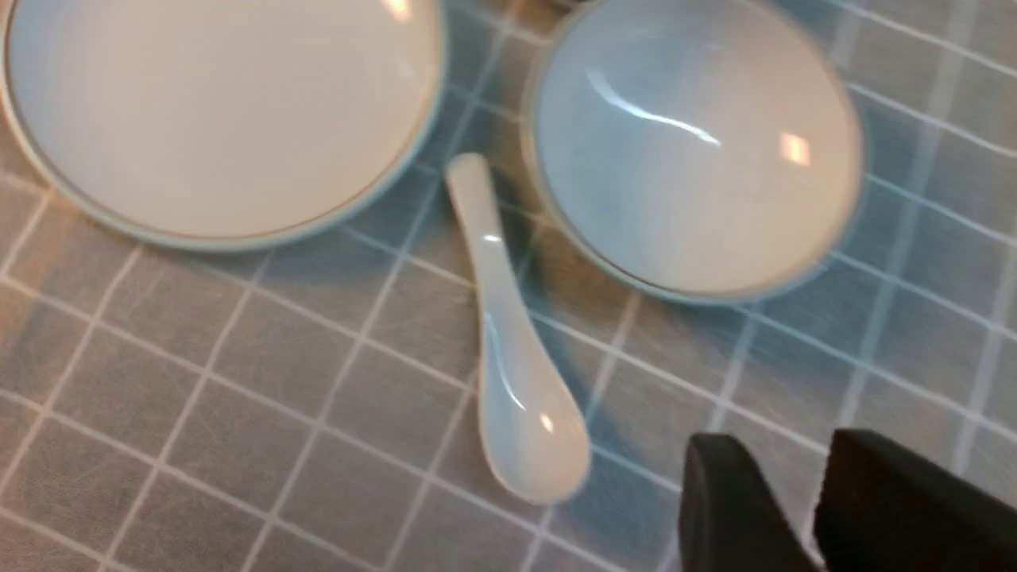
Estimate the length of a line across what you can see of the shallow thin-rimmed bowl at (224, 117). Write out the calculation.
True span ≈ 15.7 cm
Edges: (12, 125), (430, 125)
Span in the image = 430 − 12 = 418 px
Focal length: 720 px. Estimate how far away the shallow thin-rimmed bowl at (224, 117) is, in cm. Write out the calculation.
Depth = focal length × true span / span in the image = 720 × 15.7 / 418 = 27.0 cm
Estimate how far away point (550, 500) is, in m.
0.26
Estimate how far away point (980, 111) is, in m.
0.32
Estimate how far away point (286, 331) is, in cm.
28.5
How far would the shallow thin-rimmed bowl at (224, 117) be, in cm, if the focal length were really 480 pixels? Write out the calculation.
Depth = focal length × true span / span in the image = 480 × 15.7 / 418 = 18.0 cm
